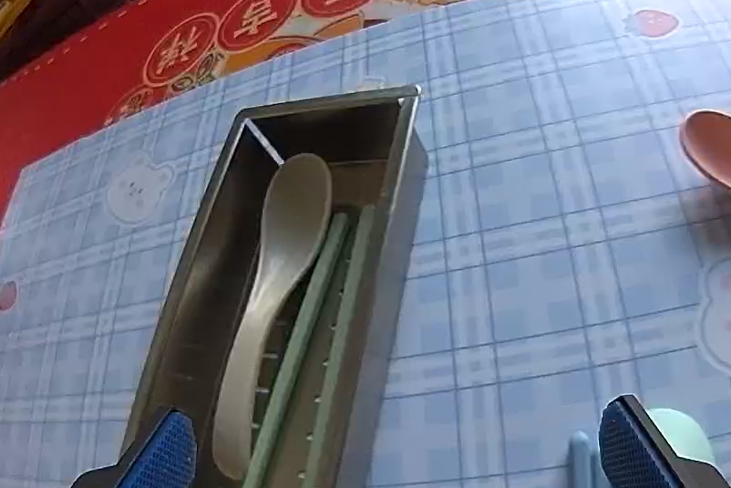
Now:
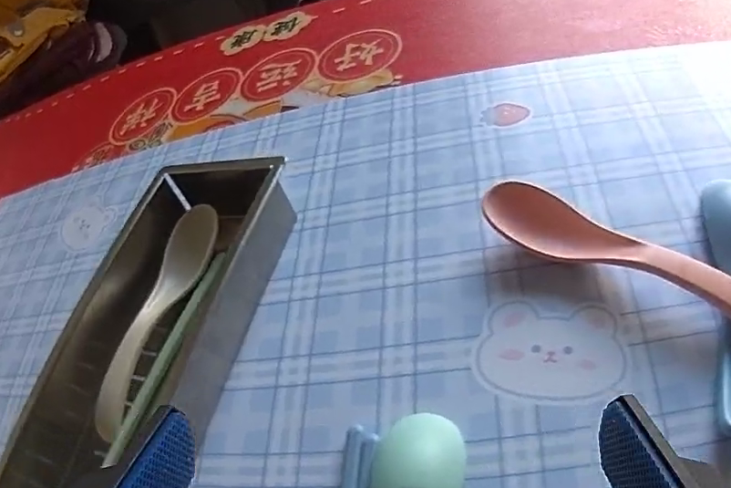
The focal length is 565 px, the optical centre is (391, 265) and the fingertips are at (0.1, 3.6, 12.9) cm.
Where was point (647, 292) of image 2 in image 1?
out of view
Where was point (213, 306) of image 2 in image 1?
[374, 290]
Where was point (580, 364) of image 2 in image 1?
out of view
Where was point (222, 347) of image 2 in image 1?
[379, 341]
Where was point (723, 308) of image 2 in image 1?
out of view
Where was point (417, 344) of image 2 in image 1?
[629, 319]
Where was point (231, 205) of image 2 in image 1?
[335, 151]
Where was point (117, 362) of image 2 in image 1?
[232, 371]
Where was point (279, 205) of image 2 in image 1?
[415, 147]
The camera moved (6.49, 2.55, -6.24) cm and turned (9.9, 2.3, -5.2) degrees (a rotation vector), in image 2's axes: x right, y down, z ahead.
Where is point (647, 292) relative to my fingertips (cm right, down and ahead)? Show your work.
Same point in image 1: out of view, so can't triangulate
Depth by eye ~ 23.9 cm
Right of the camera ~ 11.7 cm
Down from the camera ~ 1.2 cm
From the fingertips = (right, down, depth) - fingertips = (11.7, 1.2, 23.9) - (0.1, 3.6, 12.9) = (11.6, -2.4, 11.0) cm
Would the fingertips close on that exact spot? no
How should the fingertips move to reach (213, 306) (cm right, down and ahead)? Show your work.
Same point in image 1: (374, 290)
Lens distortion: small
With the camera's turn undone = (374, 290) rotated by (-9.9, -2.3, 5.2) degrees = (344, 387)
Shift in x = 344 - 213 = 131 px
Pixels from centre = 344 - 391 = -47 px
Depth = (focal length * move right - pixels from centre * move ahead) / shift = (565 * 6.49 - (-47) * (-6.24)) / 131 = (3666.85 - 293.28) / 131 = 3373.57 / 131 = 25.8 cm
Right of the camera ~ -8.4 cm
Down from the camera ~ 1.9 cm
From the fingertips = (right, down, depth) - fingertips = (-8.4, 1.9, 25.8) - (0.1, 3.6, 12.9) = (-8.5, -1.7, 12.9) cm
Would the fingertips close on that exact spot? no
